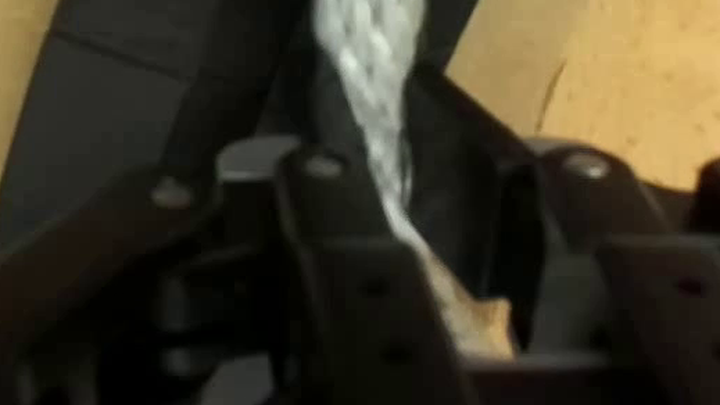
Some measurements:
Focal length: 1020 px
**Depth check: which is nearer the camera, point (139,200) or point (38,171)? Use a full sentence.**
Between point (139,200) and point (38,171), the one closer to the camera is point (139,200).

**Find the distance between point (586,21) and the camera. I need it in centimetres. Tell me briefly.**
Measured from the camera, point (586,21) is 25.7 cm away.

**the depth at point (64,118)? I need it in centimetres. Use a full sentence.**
The distance from the camera to point (64,118) comes out to 16.6 cm.

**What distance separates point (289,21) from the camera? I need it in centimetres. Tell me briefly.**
Point (289,21) has a depth from the camera of 16.8 cm.

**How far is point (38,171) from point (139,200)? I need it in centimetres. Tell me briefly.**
Between point (38,171) and point (139,200), the distance is 6.1 cm.

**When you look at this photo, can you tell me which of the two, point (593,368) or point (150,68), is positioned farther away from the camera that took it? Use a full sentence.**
Checking point (593,368) against point (150,68), the farther from the camera turns out to be point (150,68).

